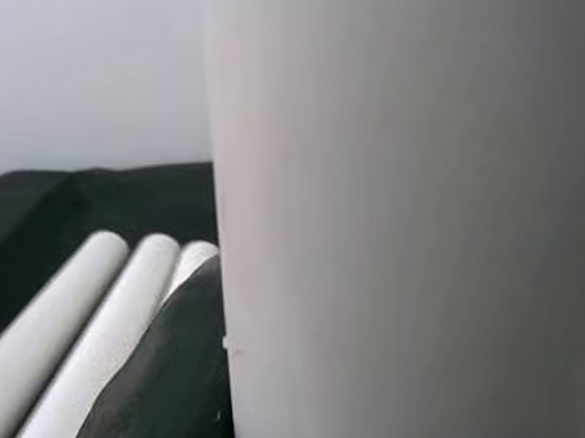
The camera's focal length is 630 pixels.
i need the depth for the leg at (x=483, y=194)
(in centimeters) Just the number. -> 4.5
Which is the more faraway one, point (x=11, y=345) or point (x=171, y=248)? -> point (x=171, y=248)
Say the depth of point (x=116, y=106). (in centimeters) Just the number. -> 47.9
